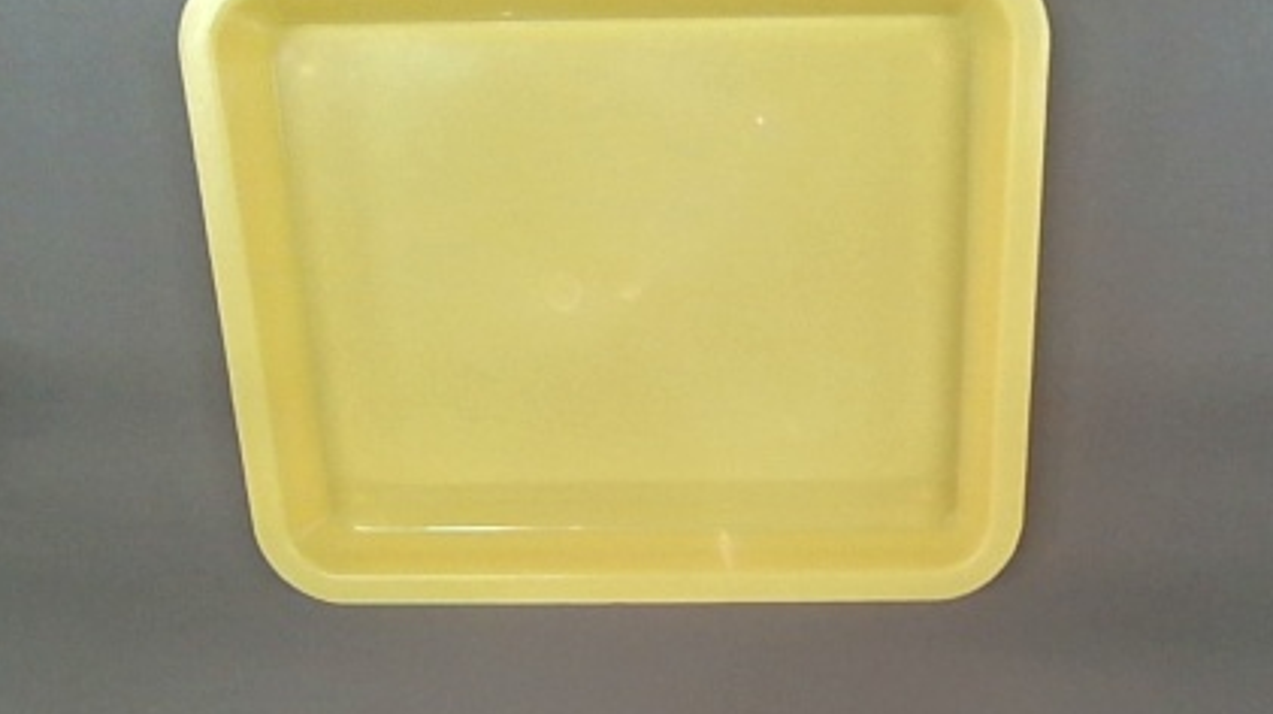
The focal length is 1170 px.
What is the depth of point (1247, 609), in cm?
54.0
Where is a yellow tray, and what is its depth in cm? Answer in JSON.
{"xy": [624, 255], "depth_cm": 49.6}
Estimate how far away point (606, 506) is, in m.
0.532
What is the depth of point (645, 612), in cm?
54.5
